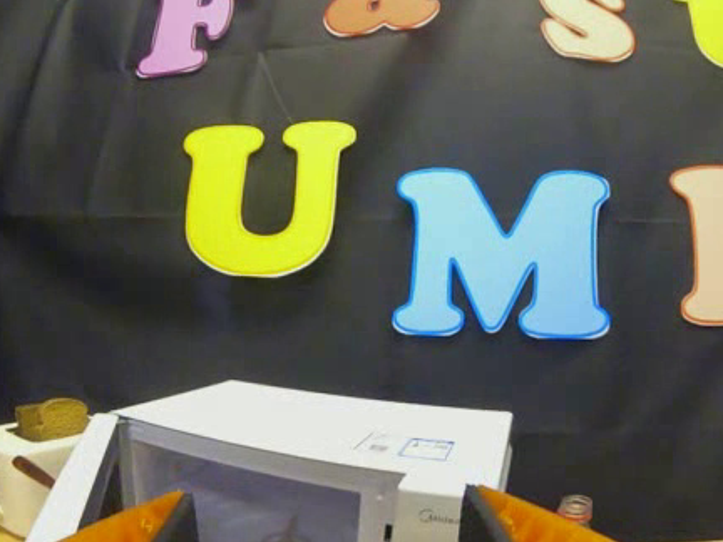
<question>What's the depth of the spot at pixel (610, 477) in this frame?</question>
<answer>Estimated at 75.7 cm.</answer>
<question>Next: depth of the spot at pixel (251, 223) minus depth of the spot at pixel (583, 315).</question>
<answer>The spot at pixel (251, 223) is farther by 16.2 cm.</answer>
<question>I want to know how far the spot at pixel (526, 323) is from the camera.</question>
<answer>It's 83.6 cm away.</answer>
<question>Give me the depth of the spot at pixel (589, 332).</question>
<answer>Estimated at 80.6 cm.</answer>
<question>What distance is the spot at pixel (15, 310) from the camera at?</question>
<answer>Looks like 100.0 cm.</answer>
